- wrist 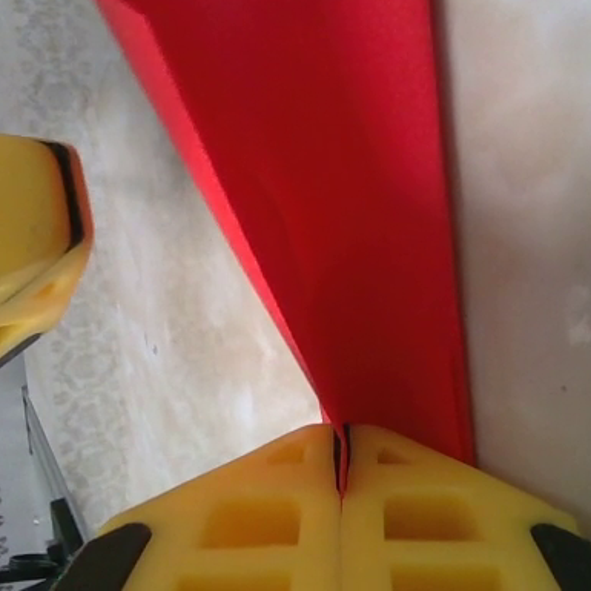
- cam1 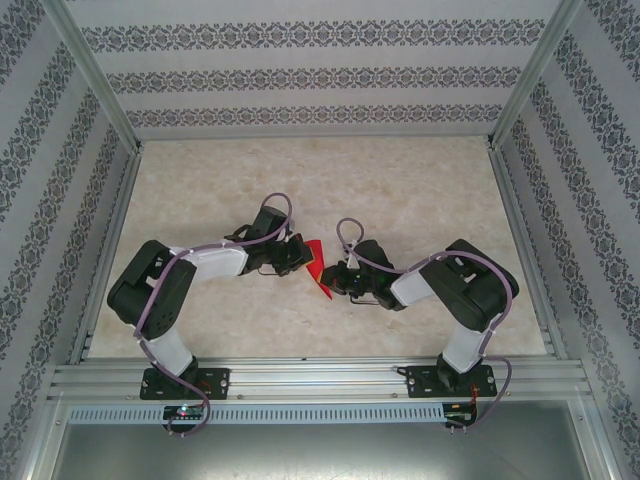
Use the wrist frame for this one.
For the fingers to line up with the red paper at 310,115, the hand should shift 5 millimeters left.
